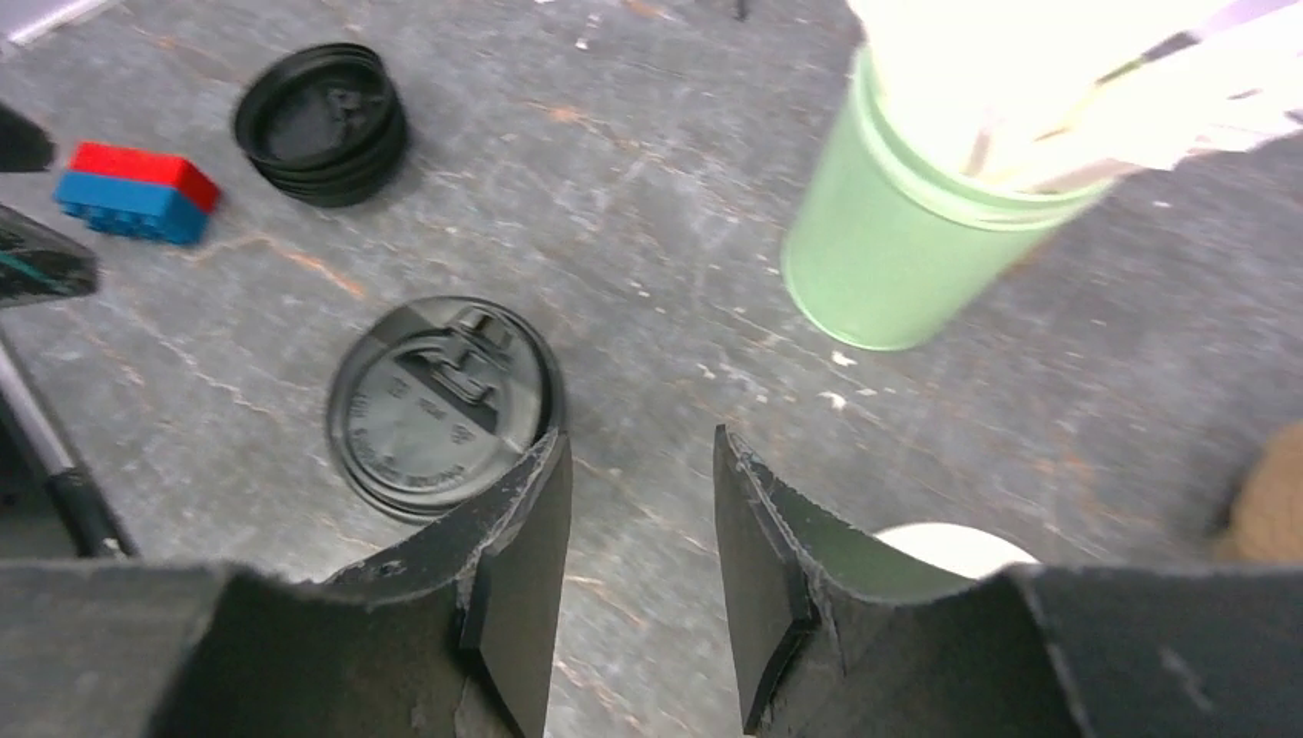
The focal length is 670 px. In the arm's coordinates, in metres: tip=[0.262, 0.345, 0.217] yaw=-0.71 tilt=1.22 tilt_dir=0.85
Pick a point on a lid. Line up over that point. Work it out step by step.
Lid: at (446, 395)
Spot straight below the gripper: (631, 533)
Error right in the picture ≈ -0.069 m
Error up in the picture ≈ 0.038 m
Picture right, in the arm's axes = (cos(yaw), sin(yaw)) = (cos(-0.71), sin(-0.71)) = (0.758, -0.652)
Picture up, in the arm's axes = (-sin(yaw), cos(yaw)) = (0.652, 0.758)
Move = error right × picture right + error up × picture up = -0.069 × (0.758, -0.652) + 0.038 × (0.652, 0.758) = (-0.028, 0.074) m
Target = tip + move = (0.262, 0.345) + (-0.028, 0.074) = (0.234, 0.419) m
Distance to move = √((-0.028)² + 0.074²) = 0.079 m
Lined up before the move (within 0.02 m)? 0.079 ≥ 0.02, so no
